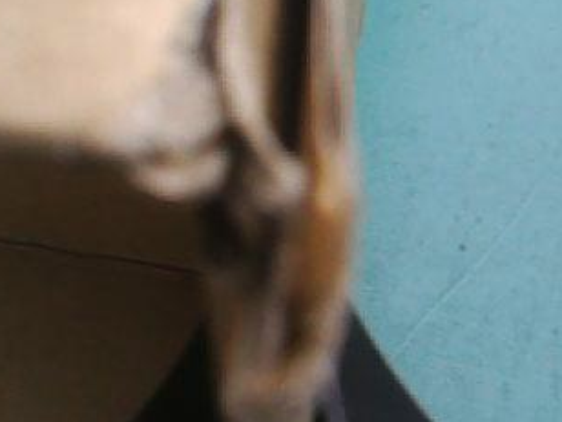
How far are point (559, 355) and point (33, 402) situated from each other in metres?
0.130

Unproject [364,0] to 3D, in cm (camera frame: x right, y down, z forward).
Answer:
(2.6, -6.6, 27.8)

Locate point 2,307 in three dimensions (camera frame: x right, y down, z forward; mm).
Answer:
(-68, 23, 223)

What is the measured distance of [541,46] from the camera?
0.885 feet

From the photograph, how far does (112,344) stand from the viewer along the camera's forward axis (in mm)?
223

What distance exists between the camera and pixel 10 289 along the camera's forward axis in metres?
0.224

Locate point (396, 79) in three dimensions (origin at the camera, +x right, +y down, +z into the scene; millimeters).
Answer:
(35, -39, 266)

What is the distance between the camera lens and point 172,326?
22.5cm

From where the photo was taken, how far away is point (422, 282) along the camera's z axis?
24.2 centimetres

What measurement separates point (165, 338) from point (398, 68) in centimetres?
10.7

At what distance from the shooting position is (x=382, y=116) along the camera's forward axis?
0.261 meters

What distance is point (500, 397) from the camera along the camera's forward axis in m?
0.230

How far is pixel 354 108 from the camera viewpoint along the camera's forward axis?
0.262 m

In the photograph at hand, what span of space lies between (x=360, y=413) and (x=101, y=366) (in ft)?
0.467

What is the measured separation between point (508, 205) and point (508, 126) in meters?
0.025

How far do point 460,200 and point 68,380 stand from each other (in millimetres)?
113

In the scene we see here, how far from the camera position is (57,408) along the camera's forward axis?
220 mm

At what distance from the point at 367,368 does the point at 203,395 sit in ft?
0.059
